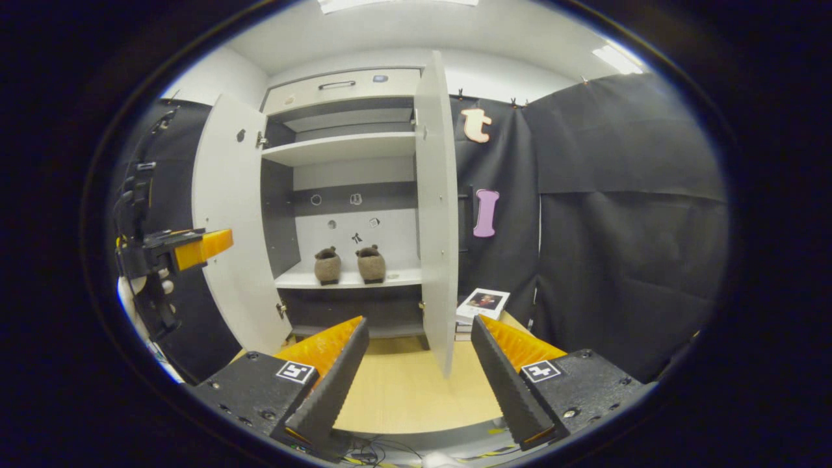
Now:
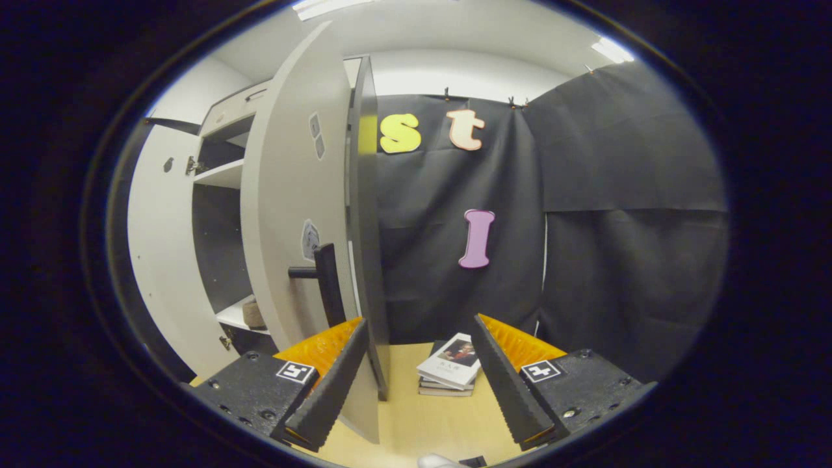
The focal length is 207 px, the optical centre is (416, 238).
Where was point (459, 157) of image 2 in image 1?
[471, 147]
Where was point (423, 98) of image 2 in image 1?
hidden
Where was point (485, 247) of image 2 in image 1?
[492, 220]
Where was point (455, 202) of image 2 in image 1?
[468, 183]
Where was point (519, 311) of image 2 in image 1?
[520, 275]
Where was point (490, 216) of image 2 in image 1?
[496, 195]
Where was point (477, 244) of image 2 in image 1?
[486, 217]
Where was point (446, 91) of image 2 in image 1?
[460, 92]
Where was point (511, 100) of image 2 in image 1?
[513, 101]
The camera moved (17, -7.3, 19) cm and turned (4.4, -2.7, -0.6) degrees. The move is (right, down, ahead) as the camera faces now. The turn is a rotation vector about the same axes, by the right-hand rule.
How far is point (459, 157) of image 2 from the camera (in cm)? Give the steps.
Match in image 1: (471, 147)
Lens distortion: too large to triangulate
Estimated depth ≈ 88.0 cm
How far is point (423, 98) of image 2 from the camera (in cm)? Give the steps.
Match in image 1: hidden, so can't triangulate
Estimated depth ≈ 85.7 cm
